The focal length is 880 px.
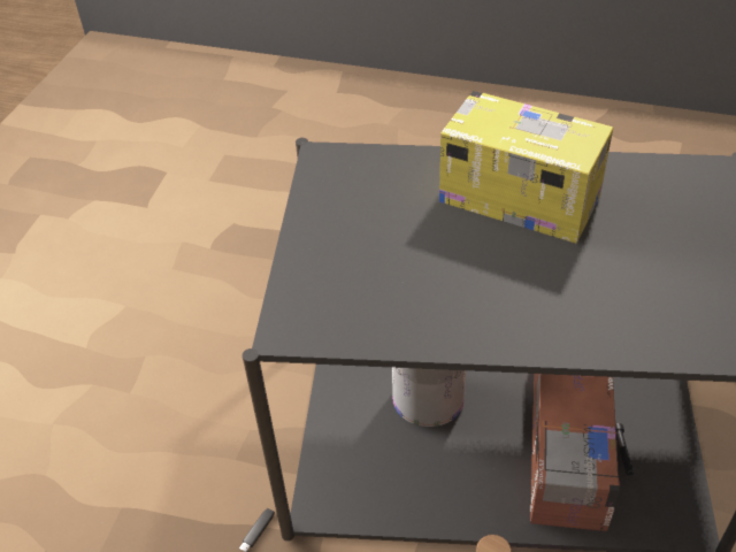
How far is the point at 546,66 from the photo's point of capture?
4.247ft

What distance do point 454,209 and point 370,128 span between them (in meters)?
0.557

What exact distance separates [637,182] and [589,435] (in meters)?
0.233

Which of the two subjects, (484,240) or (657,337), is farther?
(484,240)

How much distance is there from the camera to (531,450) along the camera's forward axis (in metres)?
0.871

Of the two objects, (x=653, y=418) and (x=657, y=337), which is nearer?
(x=657, y=337)

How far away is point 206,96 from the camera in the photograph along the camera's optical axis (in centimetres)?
134.3

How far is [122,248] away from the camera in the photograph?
1111mm

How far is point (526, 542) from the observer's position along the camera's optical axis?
802 millimetres

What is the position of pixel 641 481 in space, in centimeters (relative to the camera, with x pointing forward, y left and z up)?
(84.0, -26.4, -19.9)

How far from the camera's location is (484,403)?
2.997ft

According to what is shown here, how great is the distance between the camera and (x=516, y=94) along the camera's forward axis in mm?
1319

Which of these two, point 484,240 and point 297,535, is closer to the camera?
point 484,240

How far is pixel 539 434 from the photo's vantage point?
79.9cm

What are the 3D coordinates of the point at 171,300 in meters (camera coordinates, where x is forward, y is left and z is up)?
(1.046, 0.229, -0.029)

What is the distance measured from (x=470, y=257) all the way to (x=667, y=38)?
68.8cm

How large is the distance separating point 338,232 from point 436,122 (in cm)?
59.3
